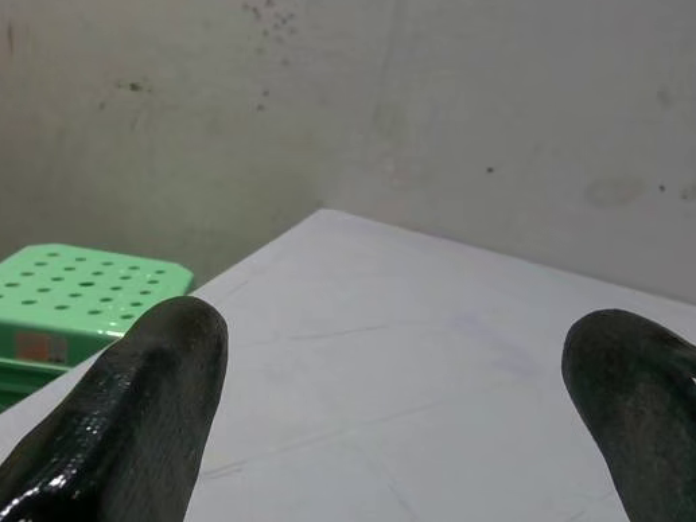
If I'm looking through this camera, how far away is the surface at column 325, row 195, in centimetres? approx. 88.6cm
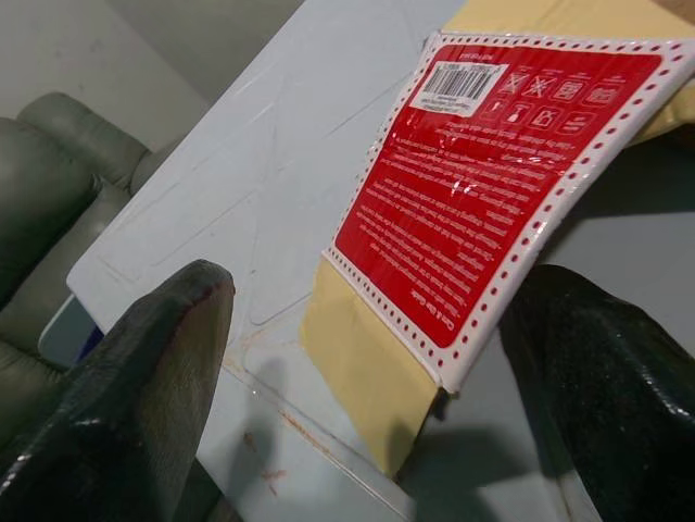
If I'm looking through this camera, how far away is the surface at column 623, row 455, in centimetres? approx. 6.6cm
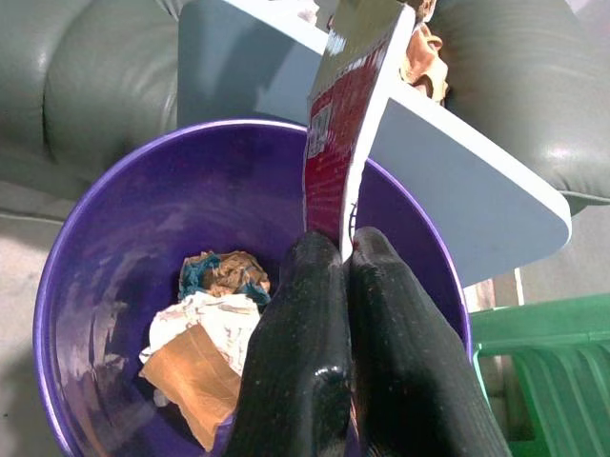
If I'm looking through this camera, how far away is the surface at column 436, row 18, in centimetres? approx. 75.1cm
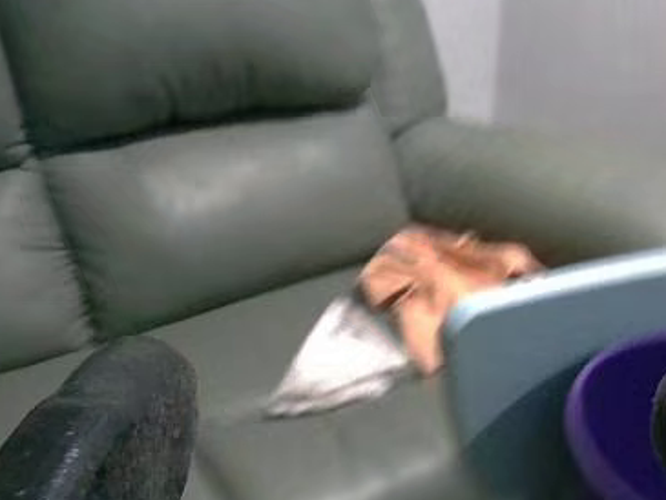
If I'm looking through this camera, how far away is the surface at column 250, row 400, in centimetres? approx. 82.6cm
